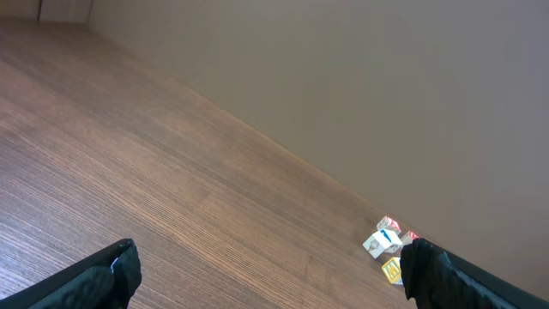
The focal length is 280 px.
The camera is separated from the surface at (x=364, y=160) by 24.3in.
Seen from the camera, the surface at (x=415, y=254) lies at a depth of 3.7in.
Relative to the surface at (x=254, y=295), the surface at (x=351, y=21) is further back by 9.3in.
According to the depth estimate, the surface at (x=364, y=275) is 16.3in from the camera.
